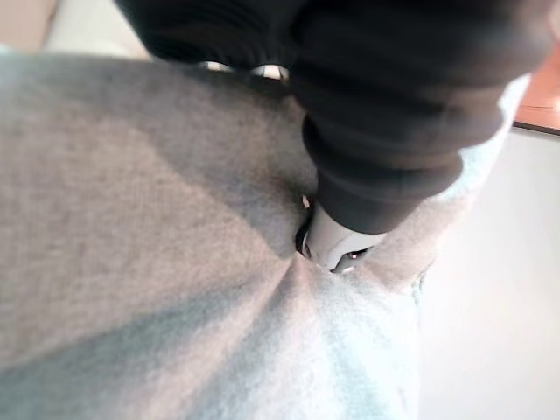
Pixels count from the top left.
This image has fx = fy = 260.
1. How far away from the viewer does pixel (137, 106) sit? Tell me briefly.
Close to 6.1 cm.
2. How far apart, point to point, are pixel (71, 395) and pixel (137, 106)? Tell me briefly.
About 6.2 cm apart.
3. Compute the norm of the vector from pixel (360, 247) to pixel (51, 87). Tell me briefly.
That's roughly 8.6 cm.
